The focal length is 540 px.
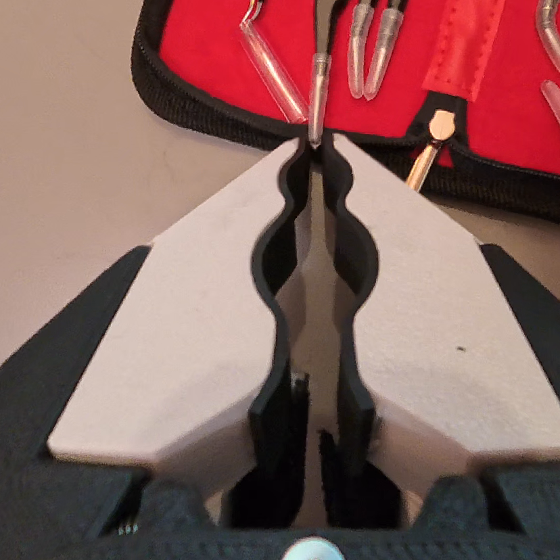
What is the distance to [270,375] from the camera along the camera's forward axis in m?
0.075

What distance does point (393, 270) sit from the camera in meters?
0.089

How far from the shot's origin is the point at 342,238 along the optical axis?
0.103 m

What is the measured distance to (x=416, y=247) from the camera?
9.3 cm

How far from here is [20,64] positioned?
0.555ft

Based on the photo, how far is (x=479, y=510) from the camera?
60mm

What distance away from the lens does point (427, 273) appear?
0.289 feet

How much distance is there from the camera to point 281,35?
0.497 feet

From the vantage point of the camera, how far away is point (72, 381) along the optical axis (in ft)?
0.252
